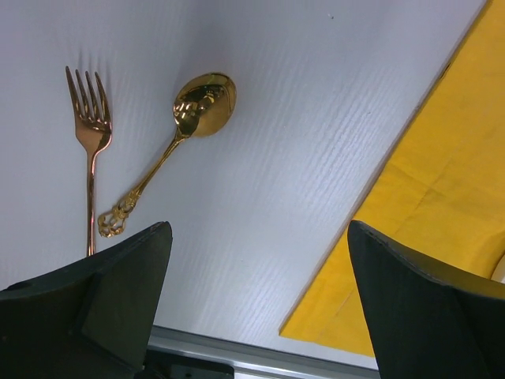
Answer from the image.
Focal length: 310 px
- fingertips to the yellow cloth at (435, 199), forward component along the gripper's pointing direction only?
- 0.072 meters
